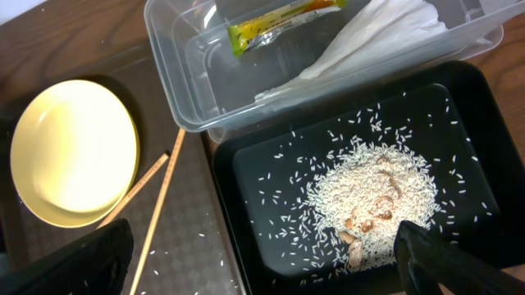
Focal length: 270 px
How much reach is still needed along the approach axis to get level with the tray located at (x=451, y=86)? No need to be exact.
roughly 205 millimeters
Determine how far the end effector tips are from the wooden chopstick located at (x=179, y=139). No need to be exact.
roughly 259 millimeters
Which side would I find the tray located at (x=451, y=86) on relative to my fingers, left or right?
right
